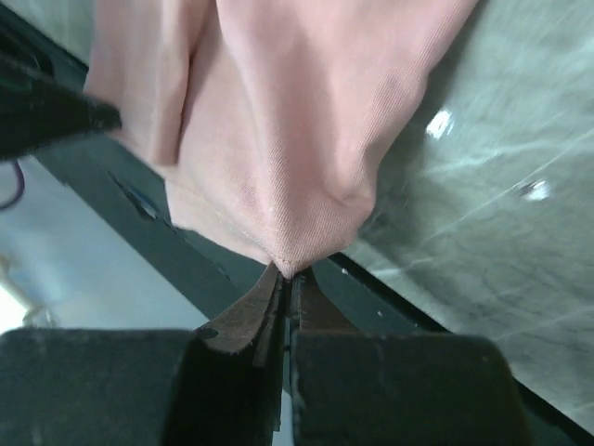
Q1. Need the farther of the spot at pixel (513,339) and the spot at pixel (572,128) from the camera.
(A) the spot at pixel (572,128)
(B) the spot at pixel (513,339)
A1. B

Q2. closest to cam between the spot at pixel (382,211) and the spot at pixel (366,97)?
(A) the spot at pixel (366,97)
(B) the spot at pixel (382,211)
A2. A

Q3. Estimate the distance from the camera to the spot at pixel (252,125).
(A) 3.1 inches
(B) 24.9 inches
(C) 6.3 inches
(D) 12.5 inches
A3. C

